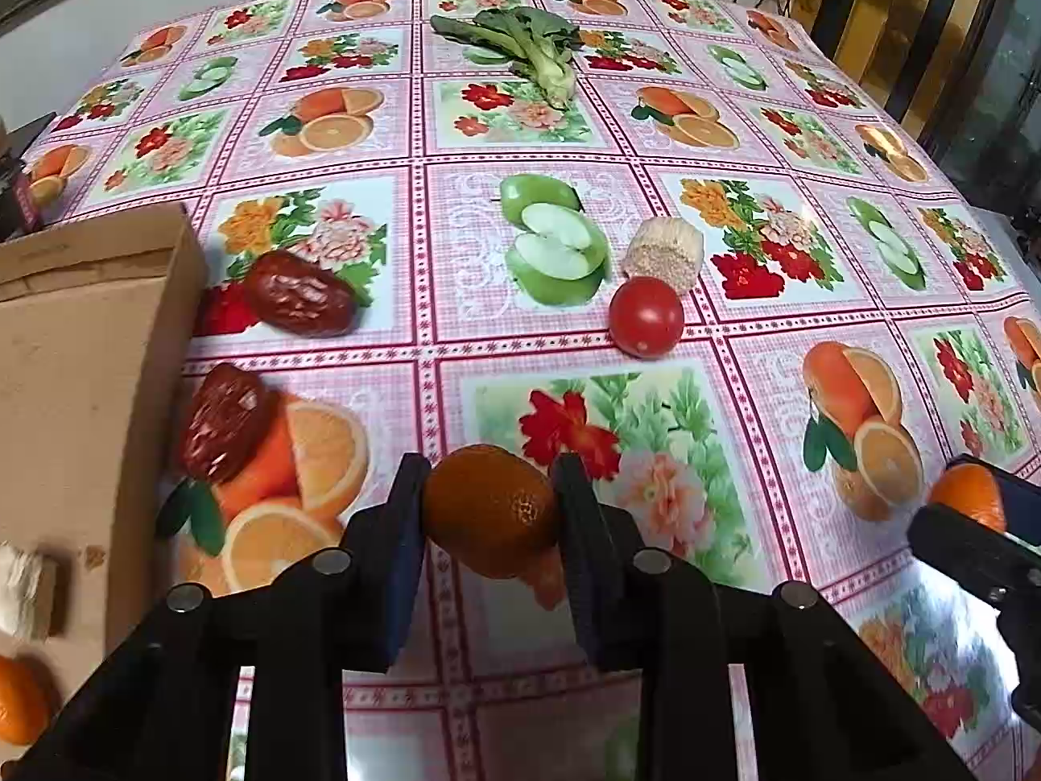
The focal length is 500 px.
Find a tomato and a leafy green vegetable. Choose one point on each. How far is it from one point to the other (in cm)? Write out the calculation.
Tomato: at (646, 316), depth ≈ 17.5 cm
Leafy green vegetable: at (539, 39), depth ≈ 32.2 cm
Difference in the image plane ≈ 21.7 cm
Depth difference = 32.2 − 17.5 = 14.7 cm
Distance = √(difference in the image plane² + depth difference²) = √(21.7² + 14.7²) = 26.2 cm
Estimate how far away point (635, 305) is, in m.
0.177
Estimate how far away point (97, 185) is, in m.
0.254
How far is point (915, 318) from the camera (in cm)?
21.5
